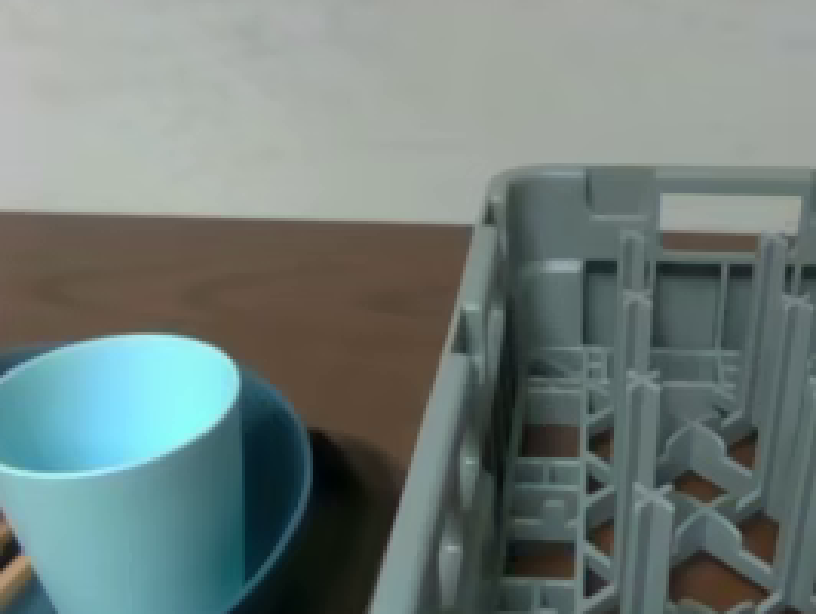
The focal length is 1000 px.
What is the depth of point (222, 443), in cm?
28.3
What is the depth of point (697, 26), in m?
0.548
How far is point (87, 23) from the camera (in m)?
0.582
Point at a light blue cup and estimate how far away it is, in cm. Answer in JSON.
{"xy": [102, 431], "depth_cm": 31.6}
